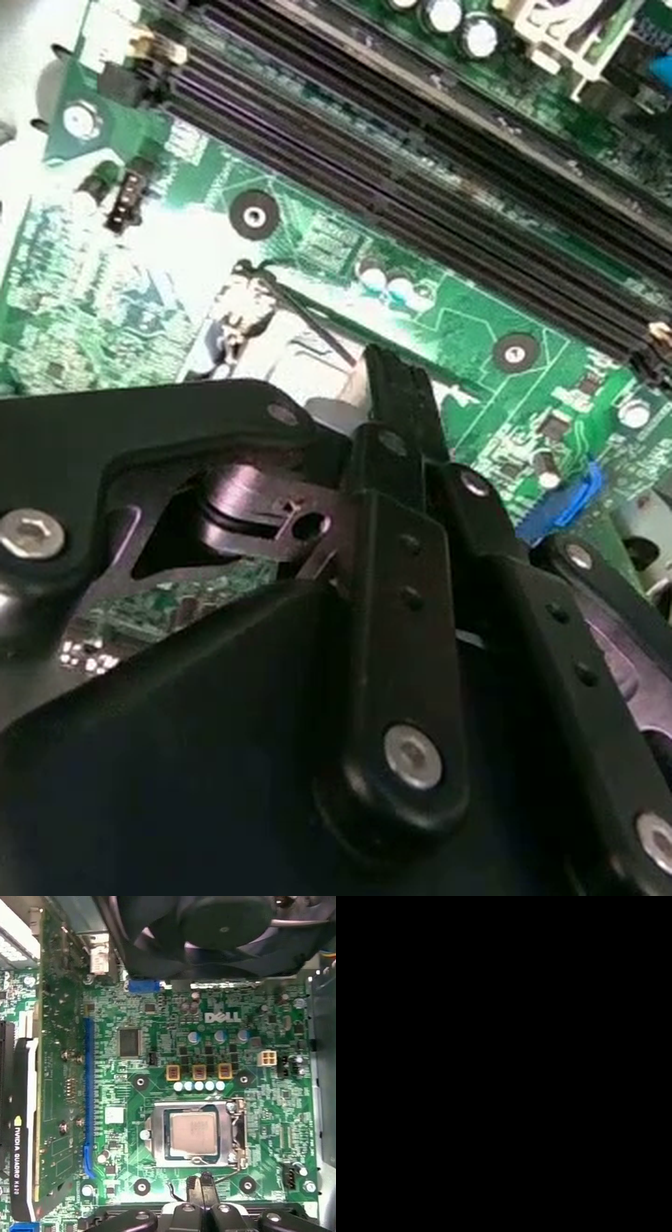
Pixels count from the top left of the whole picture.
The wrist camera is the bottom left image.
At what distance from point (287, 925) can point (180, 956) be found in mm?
52

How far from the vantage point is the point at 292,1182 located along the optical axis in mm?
188

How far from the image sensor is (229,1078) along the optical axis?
200mm

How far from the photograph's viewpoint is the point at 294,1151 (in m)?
0.195

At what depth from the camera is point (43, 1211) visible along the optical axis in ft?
0.462

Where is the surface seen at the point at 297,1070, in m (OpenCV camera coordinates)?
(0.092, 0.005, 0.193)

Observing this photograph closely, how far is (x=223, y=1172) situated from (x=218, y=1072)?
0.072 metres

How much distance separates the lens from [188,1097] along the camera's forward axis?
0.200 meters

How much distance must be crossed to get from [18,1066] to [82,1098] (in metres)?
0.057

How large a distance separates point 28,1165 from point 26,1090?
0.118 ft

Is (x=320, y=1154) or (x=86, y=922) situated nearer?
(x=86, y=922)

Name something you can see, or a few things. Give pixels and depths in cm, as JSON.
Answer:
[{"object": "cpu", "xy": [194, 1132], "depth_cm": 19.3}, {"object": "socket", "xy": [159, 1141], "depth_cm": 19.7}, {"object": "green motherboard", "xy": [281, 1106], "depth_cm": 19.8}]

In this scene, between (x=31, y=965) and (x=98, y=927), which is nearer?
(x=98, y=927)

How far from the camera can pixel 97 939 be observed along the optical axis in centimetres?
18.0

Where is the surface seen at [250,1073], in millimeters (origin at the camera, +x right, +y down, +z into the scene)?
(60, 7, 201)

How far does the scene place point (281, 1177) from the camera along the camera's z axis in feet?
0.635

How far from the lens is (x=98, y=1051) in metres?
0.206

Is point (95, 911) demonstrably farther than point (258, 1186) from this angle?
No
